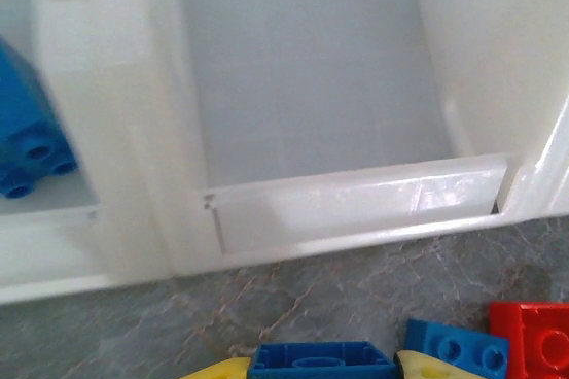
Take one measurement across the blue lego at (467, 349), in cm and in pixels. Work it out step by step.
Actual size ≈ 3.6 cm
Edges: (406, 329), (507, 362)
Apparent size = √((507 - 406)² + (362 - 329)²) = 106 px
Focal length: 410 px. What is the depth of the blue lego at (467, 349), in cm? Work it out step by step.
Depth = focal length × actual size / apparent size = 410 × 3.6 / 106 = 13.9 cm
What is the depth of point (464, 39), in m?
0.149
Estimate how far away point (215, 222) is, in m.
0.110
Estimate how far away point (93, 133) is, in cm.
8.6
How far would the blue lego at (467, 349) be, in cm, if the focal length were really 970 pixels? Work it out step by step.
Depth = focal length × actual size / apparent size = 970 × 3.6 / 106 = 32.9 cm
